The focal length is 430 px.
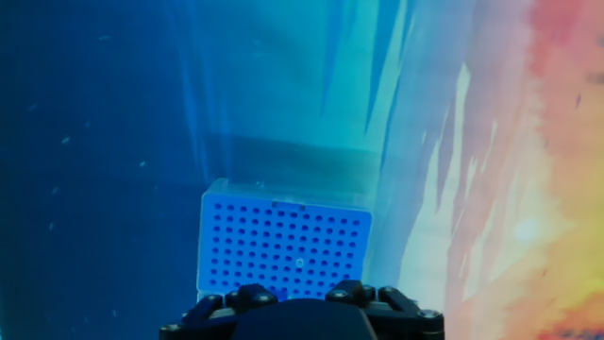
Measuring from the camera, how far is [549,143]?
12.48 inches

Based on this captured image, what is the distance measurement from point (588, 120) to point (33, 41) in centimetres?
40.3

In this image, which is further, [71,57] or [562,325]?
[562,325]

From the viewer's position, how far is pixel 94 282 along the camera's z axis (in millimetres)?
365

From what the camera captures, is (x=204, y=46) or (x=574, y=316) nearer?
(x=204, y=46)

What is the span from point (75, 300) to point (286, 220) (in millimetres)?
211

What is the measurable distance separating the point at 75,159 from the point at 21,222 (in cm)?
7.8

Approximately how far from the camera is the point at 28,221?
1.144 feet

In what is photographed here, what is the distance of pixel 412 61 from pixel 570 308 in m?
0.249

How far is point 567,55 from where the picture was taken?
0.973 feet

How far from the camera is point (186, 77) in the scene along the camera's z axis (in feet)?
1.009

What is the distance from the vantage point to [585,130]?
31.4cm

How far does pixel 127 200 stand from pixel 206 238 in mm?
79

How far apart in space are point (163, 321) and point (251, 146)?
0.584 feet

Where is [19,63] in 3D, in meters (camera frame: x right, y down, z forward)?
(-0.207, -0.081, 0.307)

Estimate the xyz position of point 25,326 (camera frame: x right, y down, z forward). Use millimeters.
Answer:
(-251, 134, 381)

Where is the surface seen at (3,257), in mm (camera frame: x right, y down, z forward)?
(-256, 69, 360)

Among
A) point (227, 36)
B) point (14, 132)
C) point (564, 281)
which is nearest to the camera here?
point (227, 36)

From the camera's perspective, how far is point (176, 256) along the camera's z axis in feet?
1.163

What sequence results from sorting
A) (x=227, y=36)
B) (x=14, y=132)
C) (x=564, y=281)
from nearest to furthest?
(x=227, y=36), (x=14, y=132), (x=564, y=281)

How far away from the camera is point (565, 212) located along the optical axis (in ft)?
1.094

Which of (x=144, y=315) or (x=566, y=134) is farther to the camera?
(x=144, y=315)

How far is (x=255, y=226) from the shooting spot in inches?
12.11
